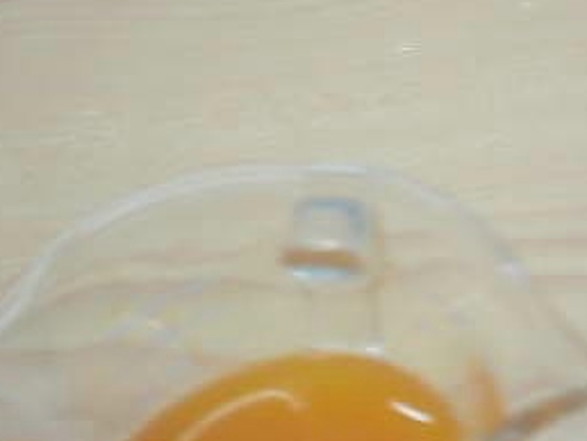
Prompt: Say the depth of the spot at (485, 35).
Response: around 266 mm

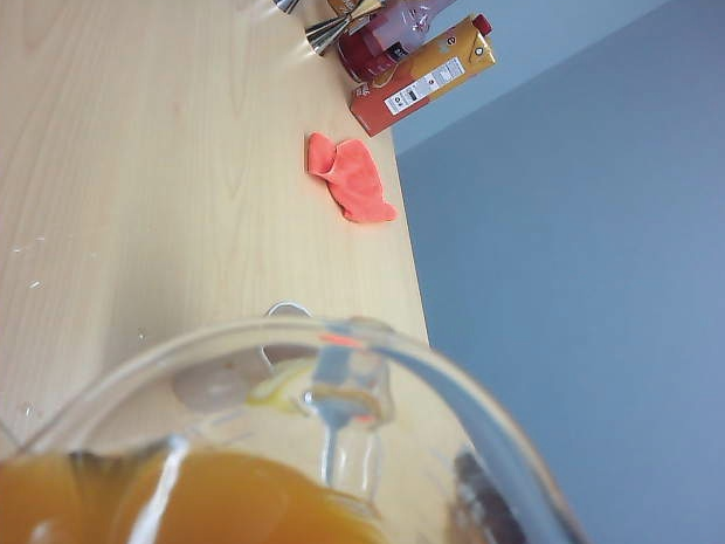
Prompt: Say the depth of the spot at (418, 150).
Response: around 2629 mm

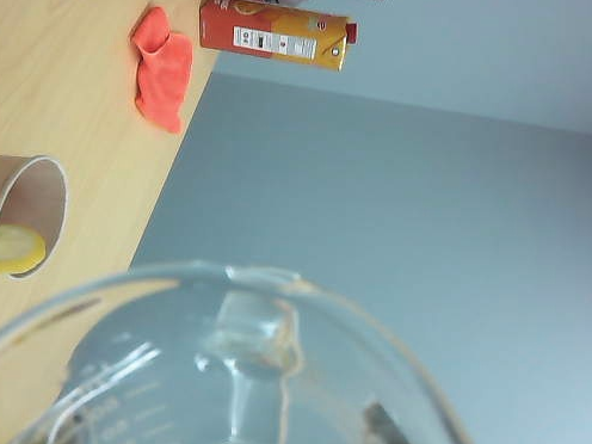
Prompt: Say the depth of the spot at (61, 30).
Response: around 475 mm

